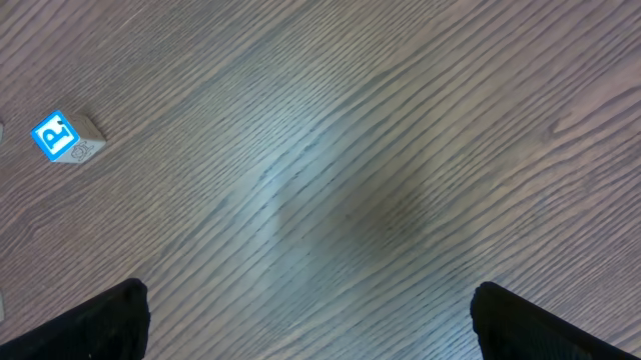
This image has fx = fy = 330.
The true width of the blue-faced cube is 4.2 cm.
